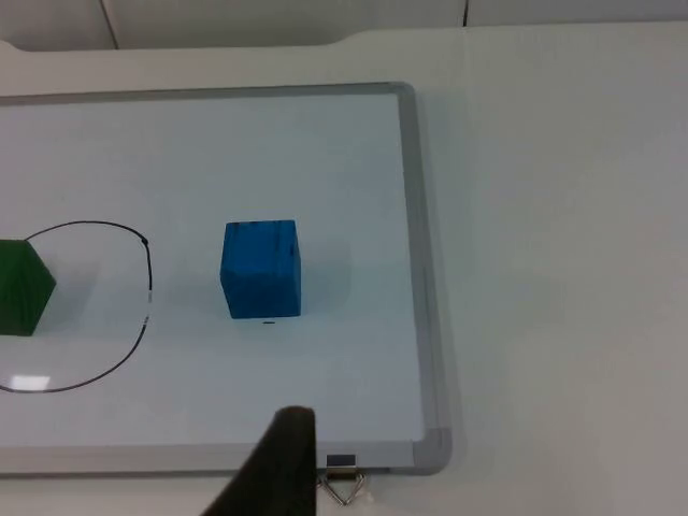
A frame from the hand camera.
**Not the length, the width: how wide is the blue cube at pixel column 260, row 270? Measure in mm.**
Maybe 53 mm.

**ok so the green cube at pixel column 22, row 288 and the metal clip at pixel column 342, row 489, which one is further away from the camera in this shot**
The green cube, by depth.

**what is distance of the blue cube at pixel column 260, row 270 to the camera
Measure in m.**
Around 0.424 m.

